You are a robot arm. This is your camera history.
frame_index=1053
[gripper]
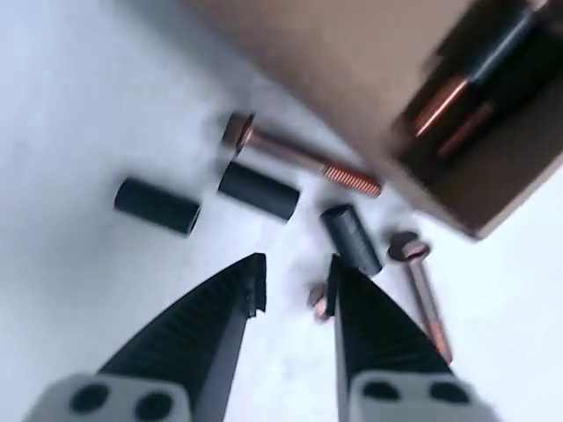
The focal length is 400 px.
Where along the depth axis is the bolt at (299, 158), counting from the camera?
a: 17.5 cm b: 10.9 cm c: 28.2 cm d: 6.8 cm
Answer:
a
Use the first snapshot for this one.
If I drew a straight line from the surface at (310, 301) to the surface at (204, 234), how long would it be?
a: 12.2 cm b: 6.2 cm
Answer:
b
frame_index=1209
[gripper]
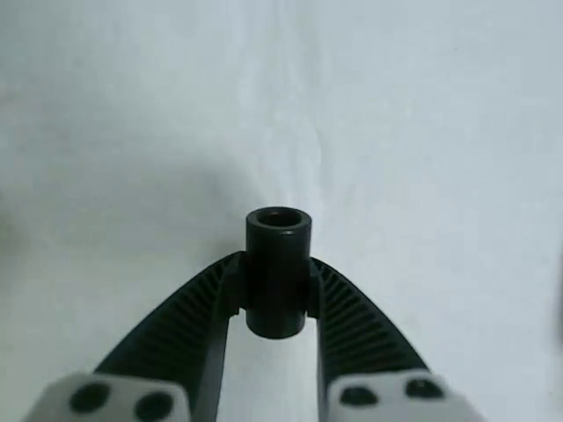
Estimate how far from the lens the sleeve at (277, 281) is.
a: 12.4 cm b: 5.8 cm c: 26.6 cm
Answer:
a
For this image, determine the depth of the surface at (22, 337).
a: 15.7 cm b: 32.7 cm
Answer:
a
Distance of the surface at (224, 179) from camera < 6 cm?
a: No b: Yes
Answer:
a
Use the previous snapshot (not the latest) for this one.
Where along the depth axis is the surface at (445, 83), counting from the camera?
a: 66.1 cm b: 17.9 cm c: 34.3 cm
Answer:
b
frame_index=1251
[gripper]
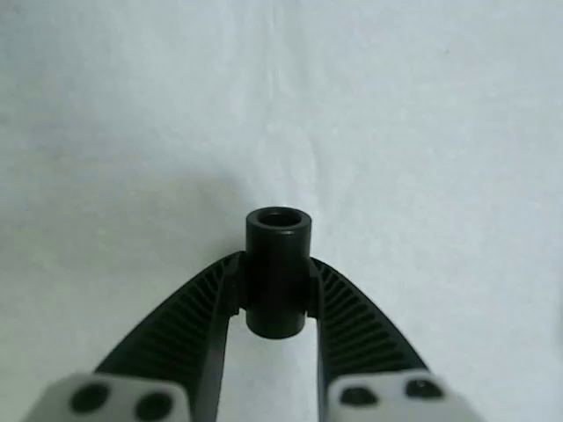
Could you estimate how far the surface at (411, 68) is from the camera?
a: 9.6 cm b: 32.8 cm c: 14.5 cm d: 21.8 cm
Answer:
c
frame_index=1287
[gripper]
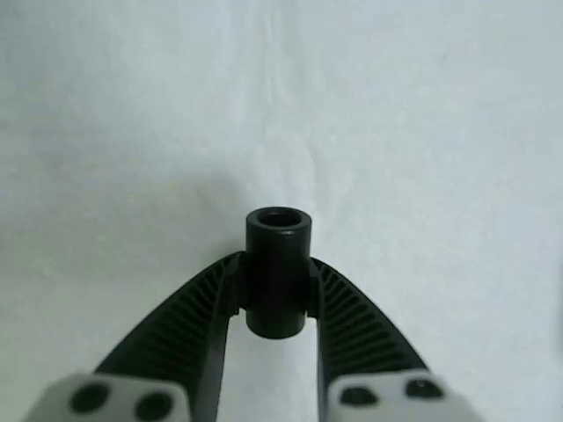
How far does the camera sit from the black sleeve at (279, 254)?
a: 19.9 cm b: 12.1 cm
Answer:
b
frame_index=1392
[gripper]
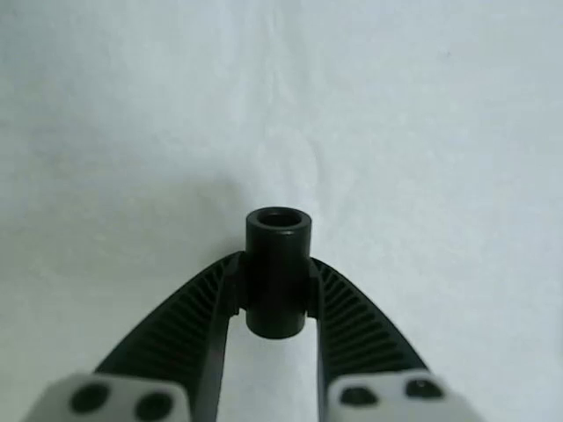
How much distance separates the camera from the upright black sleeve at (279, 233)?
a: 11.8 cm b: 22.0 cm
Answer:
a
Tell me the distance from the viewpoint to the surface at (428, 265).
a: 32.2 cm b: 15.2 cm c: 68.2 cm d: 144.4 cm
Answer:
b
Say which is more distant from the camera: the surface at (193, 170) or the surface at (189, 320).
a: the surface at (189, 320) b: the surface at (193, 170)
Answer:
b
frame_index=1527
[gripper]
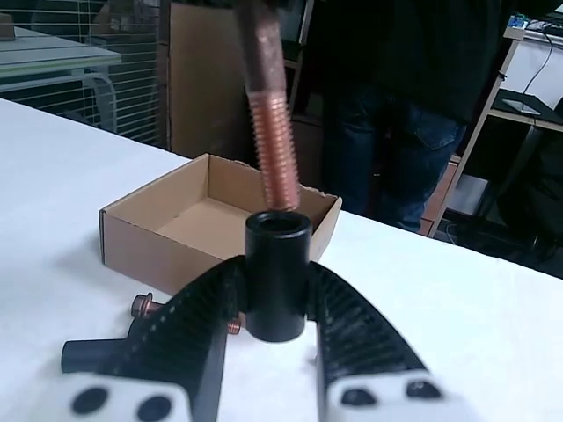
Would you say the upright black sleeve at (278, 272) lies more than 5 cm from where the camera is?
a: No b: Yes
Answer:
b
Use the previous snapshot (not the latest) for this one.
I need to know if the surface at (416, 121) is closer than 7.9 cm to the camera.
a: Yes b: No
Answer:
b
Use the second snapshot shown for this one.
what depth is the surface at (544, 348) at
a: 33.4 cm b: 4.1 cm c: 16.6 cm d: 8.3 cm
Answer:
c
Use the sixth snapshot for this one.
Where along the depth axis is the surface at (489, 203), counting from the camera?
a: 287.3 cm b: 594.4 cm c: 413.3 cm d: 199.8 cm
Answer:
d
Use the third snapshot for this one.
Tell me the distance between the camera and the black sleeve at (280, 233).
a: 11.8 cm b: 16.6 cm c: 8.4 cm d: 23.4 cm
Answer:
a
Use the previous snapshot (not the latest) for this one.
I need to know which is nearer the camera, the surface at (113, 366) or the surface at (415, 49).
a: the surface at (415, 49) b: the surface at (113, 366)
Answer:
b
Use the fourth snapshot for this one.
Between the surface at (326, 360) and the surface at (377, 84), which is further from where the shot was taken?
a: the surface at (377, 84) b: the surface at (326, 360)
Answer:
a
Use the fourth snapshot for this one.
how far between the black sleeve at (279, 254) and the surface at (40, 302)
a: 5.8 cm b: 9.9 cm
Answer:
b
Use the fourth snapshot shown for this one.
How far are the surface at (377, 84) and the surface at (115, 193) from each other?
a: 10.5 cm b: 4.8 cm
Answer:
a
